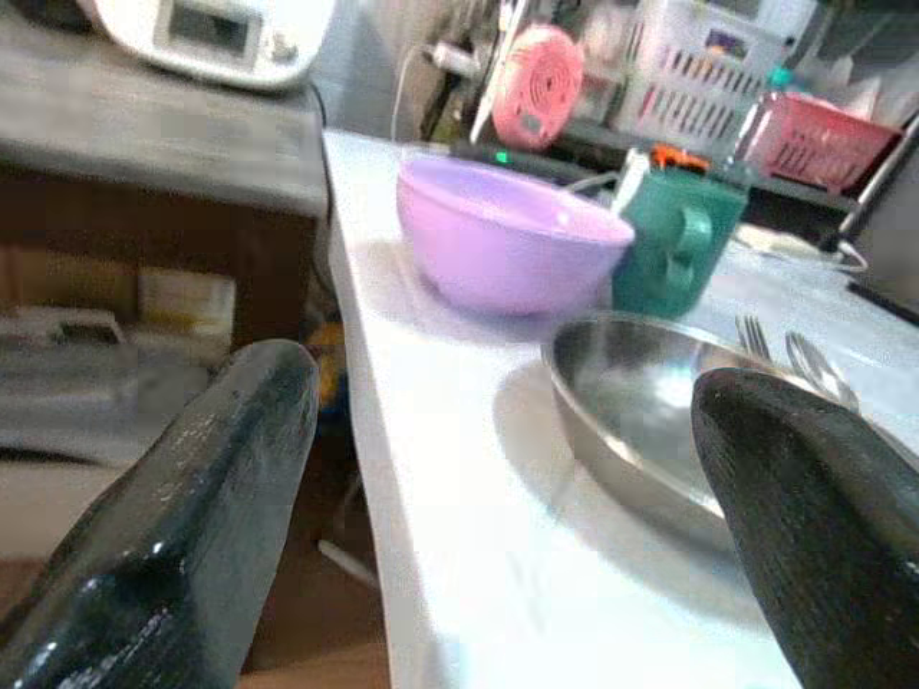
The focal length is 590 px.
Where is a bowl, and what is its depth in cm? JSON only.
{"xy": [506, 243], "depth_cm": 28.8}
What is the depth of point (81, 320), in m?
0.883
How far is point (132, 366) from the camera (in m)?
0.892
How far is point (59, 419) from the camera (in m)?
0.807
